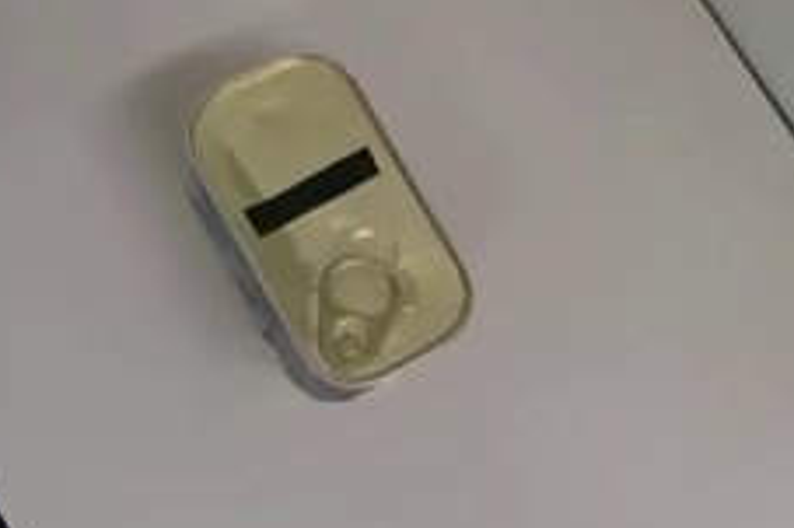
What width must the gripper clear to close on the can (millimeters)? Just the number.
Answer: 59
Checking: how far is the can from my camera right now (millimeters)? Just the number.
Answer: 410
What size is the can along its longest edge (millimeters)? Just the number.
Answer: 101
